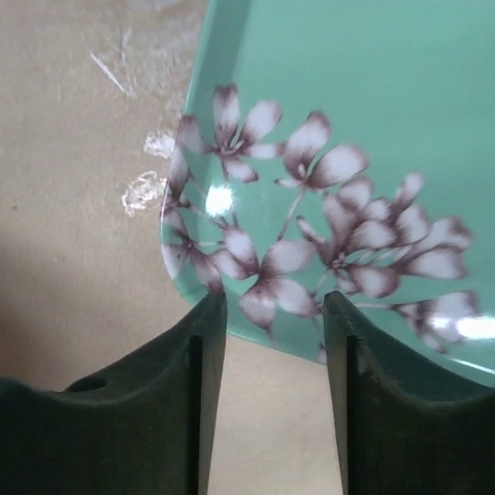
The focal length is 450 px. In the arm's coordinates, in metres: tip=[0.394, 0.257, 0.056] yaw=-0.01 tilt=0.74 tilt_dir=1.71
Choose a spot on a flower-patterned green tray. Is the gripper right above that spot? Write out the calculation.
Flower-patterned green tray: pixel (400, 172)
Going straight down, the gripper lands at: (289, 274)
Error right in the image ≈ 0.045 m
Error up in the image ≈ 0.042 m
Image right, in the arm's axes = (cos(yaw), sin(yaw)) = (cos(-0.01), sin(-0.01)) = (1.000, -0.010)
Image up, in the arm's axes = (-sin(yaw), cos(yaw)) = (0.010, 1.000)
Move = error right × image right + error up × image up = 0.045 × (1.000, -0.010) + 0.042 × (0.010, 1.000) = (0.045, 0.042) m
Target = tip + move = (0.394, 0.257) + (0.045, 0.042) = (0.439, 0.299) m
Distance to move = √(0.045² + 0.042²) = 0.062 m
Lined up (within 0.02 m)? 0.062 ≥ 0.02, so no
